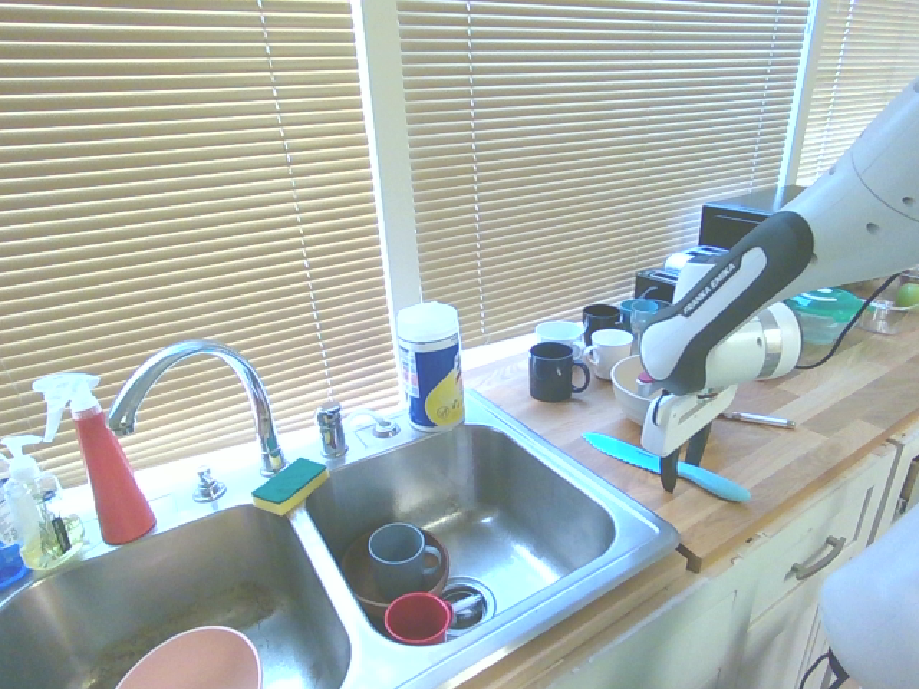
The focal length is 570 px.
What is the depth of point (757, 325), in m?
0.629
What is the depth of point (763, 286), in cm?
51.0
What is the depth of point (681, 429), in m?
0.769
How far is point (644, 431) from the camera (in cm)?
76.3
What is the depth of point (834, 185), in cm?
46.8
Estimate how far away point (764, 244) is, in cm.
50.4
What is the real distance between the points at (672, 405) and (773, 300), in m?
0.249
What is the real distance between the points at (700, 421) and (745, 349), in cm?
21.0
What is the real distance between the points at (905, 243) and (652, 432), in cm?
37.6
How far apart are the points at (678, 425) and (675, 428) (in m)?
0.007
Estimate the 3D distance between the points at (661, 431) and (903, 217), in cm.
38.3
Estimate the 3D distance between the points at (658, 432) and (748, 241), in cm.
30.7
